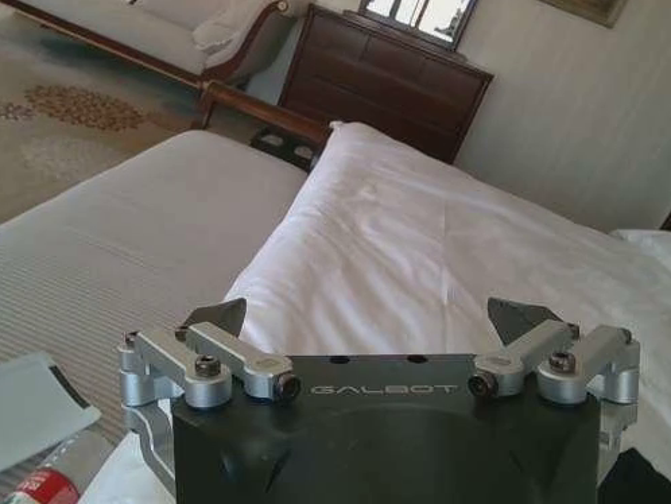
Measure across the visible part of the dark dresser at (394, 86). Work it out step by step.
Physical size ≈ 113.7 cm
Edges: (296, 53), (475, 113)
Apparent size = √((475 − 296)² + (113 − 53)²) = 189 px
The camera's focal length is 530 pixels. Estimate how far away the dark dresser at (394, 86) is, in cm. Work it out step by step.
Distance from the camera = focal length × physical size ÷ apparent size = 530 × 113.7 ÷ 189 = 318.8 cm
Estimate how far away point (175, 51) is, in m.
3.085
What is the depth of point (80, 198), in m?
1.129
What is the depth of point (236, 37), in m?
3.007
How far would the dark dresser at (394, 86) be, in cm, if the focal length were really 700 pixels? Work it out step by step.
Distance from the camera = focal length × physical size ÷ apparent size = 700 × 113.7 ÷ 189 = 421.1 cm
